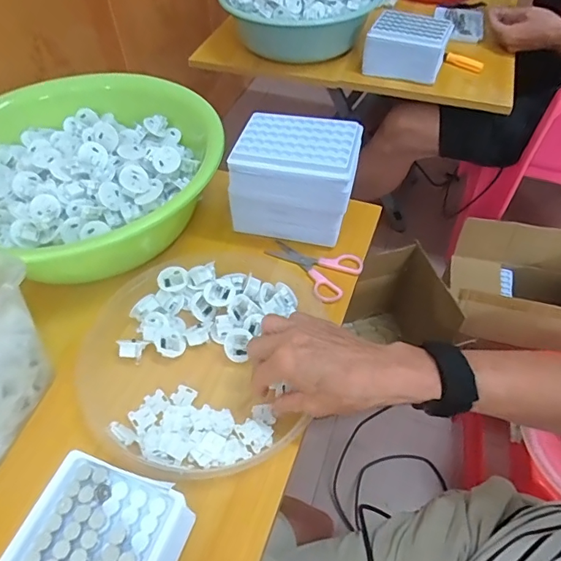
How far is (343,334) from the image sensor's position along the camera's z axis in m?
0.373

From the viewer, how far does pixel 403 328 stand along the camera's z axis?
1.060 metres

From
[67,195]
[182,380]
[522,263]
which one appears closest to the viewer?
[182,380]

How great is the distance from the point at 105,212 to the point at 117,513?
304 millimetres

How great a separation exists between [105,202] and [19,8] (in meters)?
0.526

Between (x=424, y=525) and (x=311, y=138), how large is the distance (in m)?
0.400

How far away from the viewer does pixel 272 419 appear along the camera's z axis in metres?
0.414

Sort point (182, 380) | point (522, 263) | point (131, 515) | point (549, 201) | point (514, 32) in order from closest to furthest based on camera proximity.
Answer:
point (131, 515) → point (182, 380) → point (514, 32) → point (522, 263) → point (549, 201)

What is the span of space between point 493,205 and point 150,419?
2.918 ft

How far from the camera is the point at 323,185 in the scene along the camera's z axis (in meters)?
0.465

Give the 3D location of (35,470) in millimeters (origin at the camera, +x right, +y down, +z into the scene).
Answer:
(-237, 184, 441)

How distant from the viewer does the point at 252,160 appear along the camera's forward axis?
46.7 centimetres

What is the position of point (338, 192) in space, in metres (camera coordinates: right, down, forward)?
(0.059, -0.091, 0.468)

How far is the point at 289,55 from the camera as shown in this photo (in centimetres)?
82.6

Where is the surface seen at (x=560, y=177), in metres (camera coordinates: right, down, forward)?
(0.568, -0.208, 0.925)

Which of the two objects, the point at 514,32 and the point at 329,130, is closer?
the point at 329,130

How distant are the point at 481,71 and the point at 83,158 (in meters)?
0.666

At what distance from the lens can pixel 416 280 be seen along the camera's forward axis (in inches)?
37.65

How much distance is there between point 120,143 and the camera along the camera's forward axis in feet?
1.832

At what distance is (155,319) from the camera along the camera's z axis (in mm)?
464

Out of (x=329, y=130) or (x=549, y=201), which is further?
(x=549, y=201)

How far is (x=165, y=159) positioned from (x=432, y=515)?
47.4cm

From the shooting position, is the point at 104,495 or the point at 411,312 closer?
the point at 104,495
